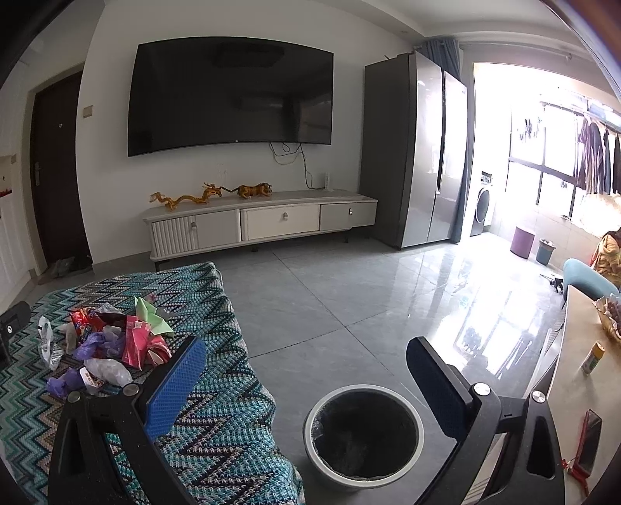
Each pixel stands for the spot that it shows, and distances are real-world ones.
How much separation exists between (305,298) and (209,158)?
3.867 feet

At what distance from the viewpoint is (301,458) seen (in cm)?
52.9

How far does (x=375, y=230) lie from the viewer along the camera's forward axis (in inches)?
83.74

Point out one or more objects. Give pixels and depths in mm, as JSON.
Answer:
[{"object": "trash bin", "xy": [363, 433], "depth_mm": 505}]

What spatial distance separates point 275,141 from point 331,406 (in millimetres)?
1722

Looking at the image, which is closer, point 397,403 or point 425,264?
point 397,403

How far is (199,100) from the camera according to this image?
118.8 centimetres

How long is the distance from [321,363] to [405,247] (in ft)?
4.93

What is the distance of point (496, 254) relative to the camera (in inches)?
82.22

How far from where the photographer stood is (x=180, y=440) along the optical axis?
7.05 inches

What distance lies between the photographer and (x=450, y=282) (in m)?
1.48

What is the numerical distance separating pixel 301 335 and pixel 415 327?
1.849ft

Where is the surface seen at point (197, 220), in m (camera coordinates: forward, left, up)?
(1.368, 0.683, 0.313)

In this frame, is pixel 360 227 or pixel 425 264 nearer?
pixel 425 264

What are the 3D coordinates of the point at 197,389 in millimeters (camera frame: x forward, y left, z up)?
(245, 134, -146)

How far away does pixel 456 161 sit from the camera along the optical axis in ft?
5.92

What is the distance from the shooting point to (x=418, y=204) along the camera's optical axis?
178.7 centimetres

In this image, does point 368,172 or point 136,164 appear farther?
point 368,172
